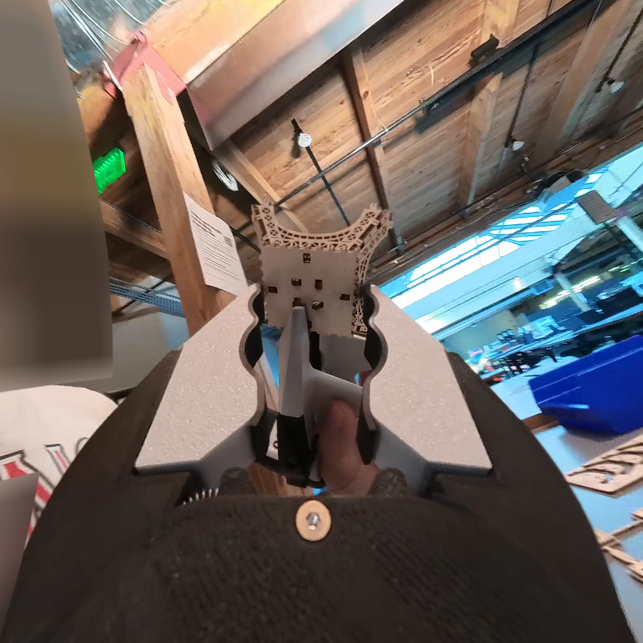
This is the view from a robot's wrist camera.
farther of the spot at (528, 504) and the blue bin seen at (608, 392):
the blue bin seen at (608, 392)
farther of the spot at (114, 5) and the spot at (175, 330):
the spot at (175, 330)
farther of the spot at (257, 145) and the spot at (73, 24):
the spot at (257, 145)
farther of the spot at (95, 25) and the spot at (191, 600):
the spot at (95, 25)
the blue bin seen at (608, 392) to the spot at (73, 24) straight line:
2.050 m
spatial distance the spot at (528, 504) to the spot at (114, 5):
1.878 m
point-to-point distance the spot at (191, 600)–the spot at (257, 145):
3.297 m
